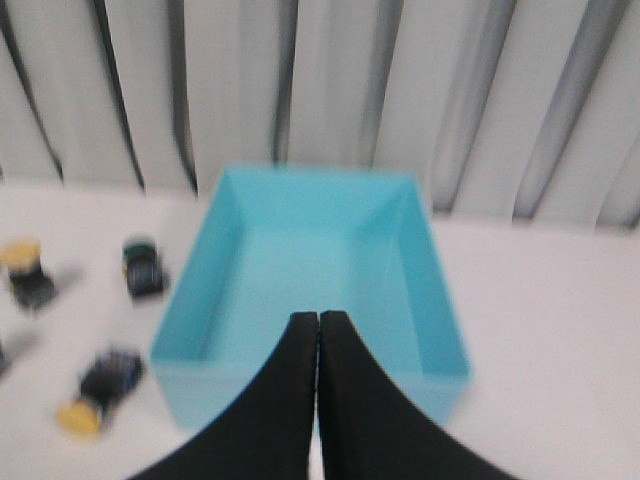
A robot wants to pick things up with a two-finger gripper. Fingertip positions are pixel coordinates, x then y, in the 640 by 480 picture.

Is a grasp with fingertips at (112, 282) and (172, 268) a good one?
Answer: Yes

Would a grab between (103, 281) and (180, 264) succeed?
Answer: Yes

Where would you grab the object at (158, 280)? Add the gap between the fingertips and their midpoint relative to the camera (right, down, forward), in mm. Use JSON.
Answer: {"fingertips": [[115, 279], [169, 269]], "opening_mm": 58, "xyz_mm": [-200, 53, 569]}

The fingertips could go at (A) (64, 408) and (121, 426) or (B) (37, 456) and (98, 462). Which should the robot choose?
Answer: A

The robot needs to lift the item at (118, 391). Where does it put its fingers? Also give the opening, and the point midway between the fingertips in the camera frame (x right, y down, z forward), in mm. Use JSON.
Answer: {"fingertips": [[68, 397], [121, 412]], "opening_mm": 51, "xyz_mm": [-192, 153, 430]}

